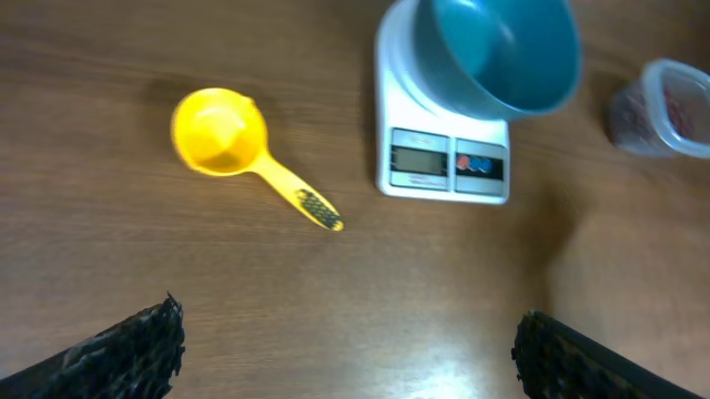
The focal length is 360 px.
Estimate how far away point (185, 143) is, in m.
0.266
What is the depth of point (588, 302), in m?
0.431
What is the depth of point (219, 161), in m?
0.287
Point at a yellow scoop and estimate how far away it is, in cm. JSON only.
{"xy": [217, 120], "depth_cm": 28.2}
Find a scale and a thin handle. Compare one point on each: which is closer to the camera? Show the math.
Scale: at (442, 149), depth ~ 35.7 cm
Thin handle: at (286, 183), depth ~ 29.6 cm
Depths: 29.6 < 35.7
Closer to the camera: thin handle
